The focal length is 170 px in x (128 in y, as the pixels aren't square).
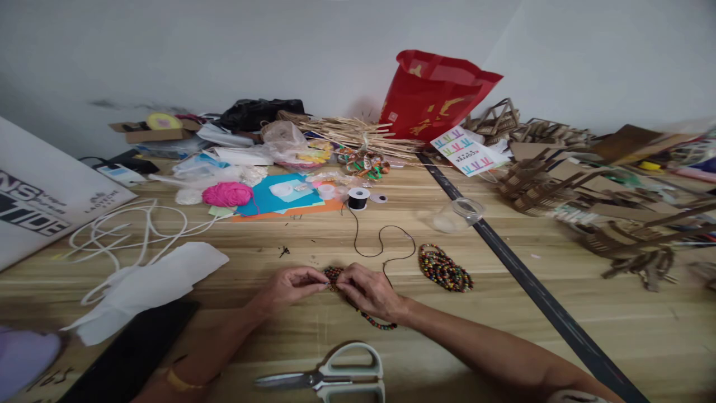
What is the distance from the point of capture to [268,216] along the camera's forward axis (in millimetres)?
462

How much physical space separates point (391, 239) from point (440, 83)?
63.2cm

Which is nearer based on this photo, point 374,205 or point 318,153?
point 374,205

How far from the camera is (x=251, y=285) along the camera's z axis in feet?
1.076

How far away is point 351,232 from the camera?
17.40 inches

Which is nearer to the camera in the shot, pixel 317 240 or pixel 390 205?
pixel 317 240

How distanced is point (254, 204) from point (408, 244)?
1.431 feet

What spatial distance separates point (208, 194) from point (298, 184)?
0.236 meters

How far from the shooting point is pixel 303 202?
0.514 meters

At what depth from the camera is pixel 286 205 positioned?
0.501 metres

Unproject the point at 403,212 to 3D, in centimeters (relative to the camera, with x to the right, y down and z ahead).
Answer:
(15.6, 3.1, 51.5)

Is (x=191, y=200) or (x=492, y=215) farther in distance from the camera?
(x=492, y=215)

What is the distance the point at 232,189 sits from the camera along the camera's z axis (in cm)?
45.6

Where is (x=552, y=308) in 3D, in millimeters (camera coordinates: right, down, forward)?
(393, 267, 337)

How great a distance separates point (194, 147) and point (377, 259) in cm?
78.4

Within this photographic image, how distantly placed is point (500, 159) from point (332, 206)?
825 millimetres

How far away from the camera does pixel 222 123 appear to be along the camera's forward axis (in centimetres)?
65.9

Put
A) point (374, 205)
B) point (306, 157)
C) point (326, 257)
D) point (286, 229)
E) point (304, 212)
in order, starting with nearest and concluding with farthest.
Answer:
point (326, 257)
point (286, 229)
point (304, 212)
point (374, 205)
point (306, 157)

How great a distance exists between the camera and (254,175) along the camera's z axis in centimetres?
56.7

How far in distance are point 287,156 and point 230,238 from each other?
380 millimetres

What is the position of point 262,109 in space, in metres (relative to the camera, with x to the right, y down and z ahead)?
(-0.327, -0.466, 0.643)

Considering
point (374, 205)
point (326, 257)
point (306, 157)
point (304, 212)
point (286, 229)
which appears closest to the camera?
point (326, 257)

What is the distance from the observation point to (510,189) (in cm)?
61.0
